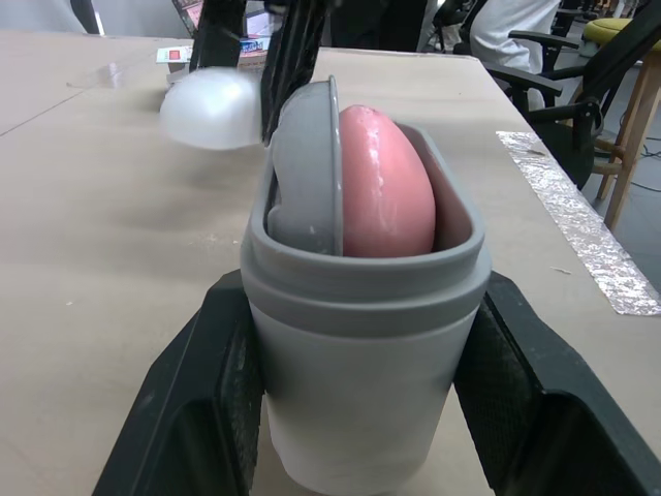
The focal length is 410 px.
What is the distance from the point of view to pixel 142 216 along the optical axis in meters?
0.21

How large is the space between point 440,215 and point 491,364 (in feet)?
0.09

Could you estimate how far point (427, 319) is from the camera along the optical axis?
0.06 metres

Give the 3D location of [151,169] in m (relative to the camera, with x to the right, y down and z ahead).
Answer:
(-0.112, -0.048, 0.253)

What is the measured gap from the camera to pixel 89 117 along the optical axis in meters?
0.33

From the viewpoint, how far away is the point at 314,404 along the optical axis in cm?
7.3

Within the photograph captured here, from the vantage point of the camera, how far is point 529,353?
6.1cm

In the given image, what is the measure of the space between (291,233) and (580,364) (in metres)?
0.05

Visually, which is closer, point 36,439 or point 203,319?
point 203,319

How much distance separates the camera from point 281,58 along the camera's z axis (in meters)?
0.17

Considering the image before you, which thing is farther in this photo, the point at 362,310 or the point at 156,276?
the point at 156,276

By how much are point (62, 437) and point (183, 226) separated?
0.357 feet

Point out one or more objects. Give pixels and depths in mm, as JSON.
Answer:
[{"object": "loose grey inner tray", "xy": [308, 171], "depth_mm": 67}, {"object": "pink soap bar", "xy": [382, 186], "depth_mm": 69}]

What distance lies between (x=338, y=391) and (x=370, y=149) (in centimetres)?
4.2

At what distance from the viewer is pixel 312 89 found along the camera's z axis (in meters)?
0.08

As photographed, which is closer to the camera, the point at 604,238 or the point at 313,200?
the point at 313,200

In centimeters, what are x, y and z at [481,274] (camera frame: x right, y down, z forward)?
(2.5, 0.5, 6.6)

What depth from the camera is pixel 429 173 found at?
0.08 m
